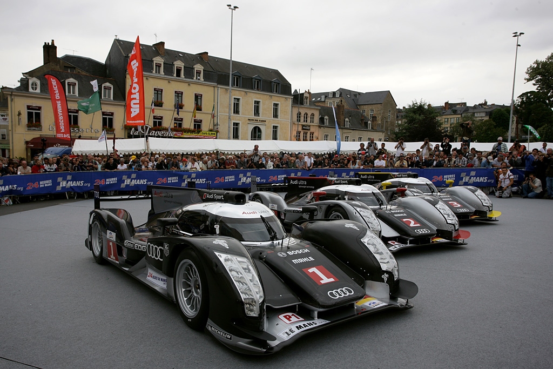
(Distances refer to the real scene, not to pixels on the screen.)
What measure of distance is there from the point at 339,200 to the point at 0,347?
5.83m

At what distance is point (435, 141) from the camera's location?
155 ft

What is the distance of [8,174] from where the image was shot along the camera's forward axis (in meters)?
12.9

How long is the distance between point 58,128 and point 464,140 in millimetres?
21994

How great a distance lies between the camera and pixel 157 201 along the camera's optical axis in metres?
6.73

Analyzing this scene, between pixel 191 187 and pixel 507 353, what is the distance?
5.13 metres

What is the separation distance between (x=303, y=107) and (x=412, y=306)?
52148 mm

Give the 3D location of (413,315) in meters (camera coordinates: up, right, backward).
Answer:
(-1.41, 1.47, -4.21)

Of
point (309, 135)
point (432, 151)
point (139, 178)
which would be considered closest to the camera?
point (139, 178)

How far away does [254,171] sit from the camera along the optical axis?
17.4 metres

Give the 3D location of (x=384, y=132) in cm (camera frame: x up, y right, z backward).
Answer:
(953, 1980, -7200)

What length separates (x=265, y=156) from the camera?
66.8 feet

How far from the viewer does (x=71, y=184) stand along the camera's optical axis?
14.3 metres

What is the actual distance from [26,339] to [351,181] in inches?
292

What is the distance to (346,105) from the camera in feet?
245

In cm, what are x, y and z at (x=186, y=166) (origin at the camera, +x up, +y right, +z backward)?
(77, -388, -1692)

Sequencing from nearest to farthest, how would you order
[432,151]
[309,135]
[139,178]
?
[139,178] → [432,151] → [309,135]

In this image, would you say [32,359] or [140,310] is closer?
[32,359]

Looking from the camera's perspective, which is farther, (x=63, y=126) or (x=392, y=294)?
(x=63, y=126)

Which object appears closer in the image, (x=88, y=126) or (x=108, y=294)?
(x=108, y=294)

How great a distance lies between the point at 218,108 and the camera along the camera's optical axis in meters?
43.5

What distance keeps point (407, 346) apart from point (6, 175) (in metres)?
13.7

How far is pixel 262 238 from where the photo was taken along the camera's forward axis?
15.3 feet
